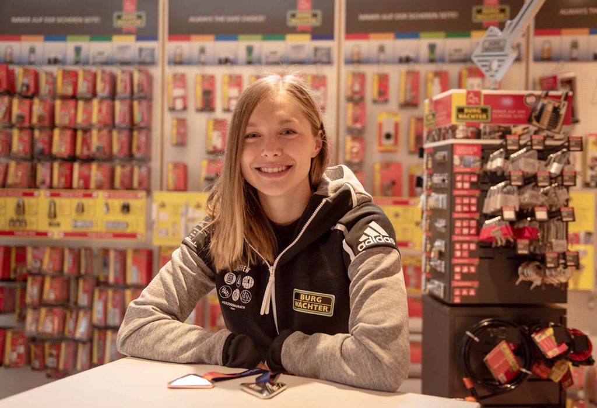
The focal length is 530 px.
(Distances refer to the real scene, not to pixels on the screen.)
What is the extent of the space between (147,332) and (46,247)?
359 centimetres

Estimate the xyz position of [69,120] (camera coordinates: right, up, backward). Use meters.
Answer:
(-1.98, 0.73, -4.60)

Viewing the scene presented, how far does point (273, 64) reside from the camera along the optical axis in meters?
4.62

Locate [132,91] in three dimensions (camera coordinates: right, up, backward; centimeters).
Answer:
(-145, 98, -461)

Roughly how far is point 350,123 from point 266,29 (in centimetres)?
112

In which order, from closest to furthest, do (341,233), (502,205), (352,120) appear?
(341,233) → (502,205) → (352,120)

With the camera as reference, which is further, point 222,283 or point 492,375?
point 492,375

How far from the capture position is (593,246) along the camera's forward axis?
404 cm

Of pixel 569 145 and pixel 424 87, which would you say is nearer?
pixel 569 145

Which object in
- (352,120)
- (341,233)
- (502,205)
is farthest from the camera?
(352,120)

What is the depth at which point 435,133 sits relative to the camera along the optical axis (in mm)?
3373

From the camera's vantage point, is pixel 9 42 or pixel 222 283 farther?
pixel 9 42

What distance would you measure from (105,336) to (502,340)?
327 cm

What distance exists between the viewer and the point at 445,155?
3199 millimetres

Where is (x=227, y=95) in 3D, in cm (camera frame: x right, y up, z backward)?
(-61, 94, -456)

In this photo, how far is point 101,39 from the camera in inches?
187

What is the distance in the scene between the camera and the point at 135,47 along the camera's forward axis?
15.5ft

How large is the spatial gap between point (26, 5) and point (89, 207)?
200 cm

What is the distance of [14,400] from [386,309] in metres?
0.90

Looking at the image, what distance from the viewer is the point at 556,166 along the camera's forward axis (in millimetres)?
2904

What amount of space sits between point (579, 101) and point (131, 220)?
381cm

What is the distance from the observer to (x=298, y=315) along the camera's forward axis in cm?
169

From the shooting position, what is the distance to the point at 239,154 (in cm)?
166
